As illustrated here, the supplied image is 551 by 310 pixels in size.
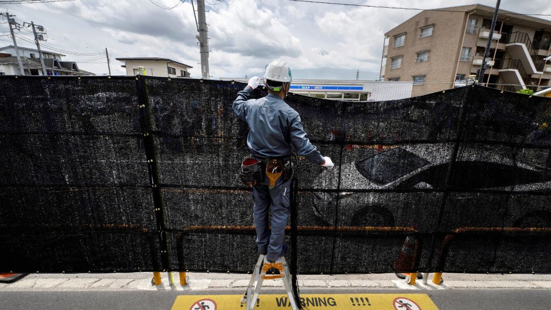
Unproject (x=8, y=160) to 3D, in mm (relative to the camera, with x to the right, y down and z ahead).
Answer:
(-2958, 61, 2572)

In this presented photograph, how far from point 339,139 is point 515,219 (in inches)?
96.3

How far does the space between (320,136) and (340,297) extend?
1.99 metres

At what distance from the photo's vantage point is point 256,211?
2.34 meters

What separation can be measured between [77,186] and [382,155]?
343 centimetres

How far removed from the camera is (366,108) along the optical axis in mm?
2473

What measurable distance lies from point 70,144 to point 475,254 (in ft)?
16.2

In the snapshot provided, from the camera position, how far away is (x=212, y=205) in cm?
269

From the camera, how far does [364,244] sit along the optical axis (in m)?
2.85

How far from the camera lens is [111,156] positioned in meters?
2.54

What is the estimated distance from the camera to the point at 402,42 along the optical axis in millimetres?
32344

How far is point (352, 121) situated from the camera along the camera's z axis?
2.51m

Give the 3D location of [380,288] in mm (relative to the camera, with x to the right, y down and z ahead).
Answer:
(1363, 1722, 3008)

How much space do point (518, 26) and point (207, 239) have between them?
136ft

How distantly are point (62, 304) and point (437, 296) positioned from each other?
4.48 m

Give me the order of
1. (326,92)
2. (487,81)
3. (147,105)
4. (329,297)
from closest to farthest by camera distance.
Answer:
(147,105), (329,297), (326,92), (487,81)

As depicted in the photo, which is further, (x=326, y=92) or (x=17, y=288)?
(x=326, y=92)

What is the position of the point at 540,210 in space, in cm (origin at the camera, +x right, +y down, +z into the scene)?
(319, 67, 281)

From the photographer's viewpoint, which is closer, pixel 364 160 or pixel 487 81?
pixel 364 160

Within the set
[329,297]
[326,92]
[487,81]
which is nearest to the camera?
[329,297]

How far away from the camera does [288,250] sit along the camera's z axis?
2.86 meters

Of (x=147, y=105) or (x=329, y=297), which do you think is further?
(x=329, y=297)

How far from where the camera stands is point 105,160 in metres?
2.55
